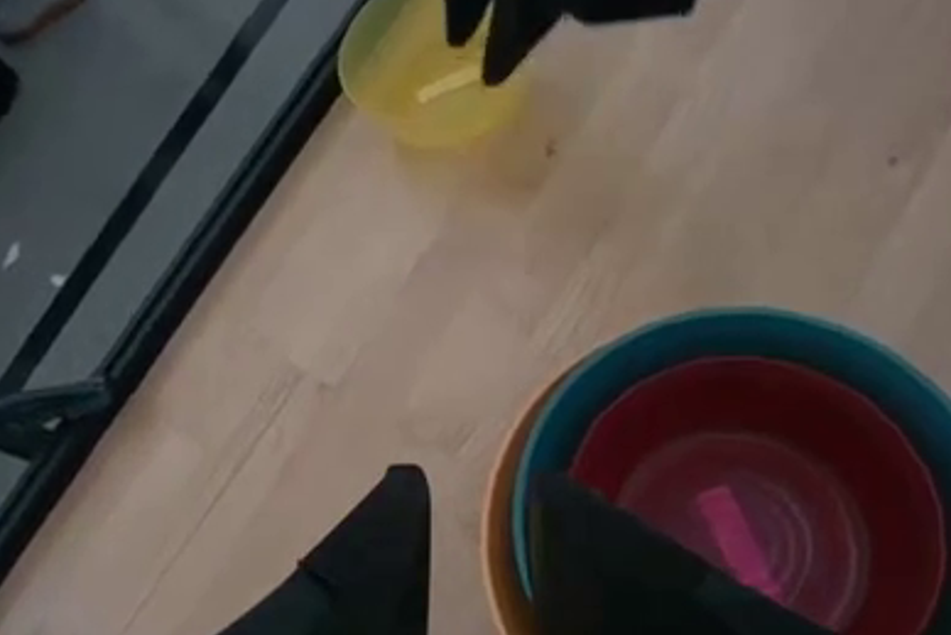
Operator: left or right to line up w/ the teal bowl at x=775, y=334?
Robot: right
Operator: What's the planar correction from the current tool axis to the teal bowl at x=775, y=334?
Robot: right by 12.1 centimeters, then down by 3.1 centimeters
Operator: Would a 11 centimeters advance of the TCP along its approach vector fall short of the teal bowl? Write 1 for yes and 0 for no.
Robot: 1
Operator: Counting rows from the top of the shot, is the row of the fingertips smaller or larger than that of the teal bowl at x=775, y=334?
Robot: larger
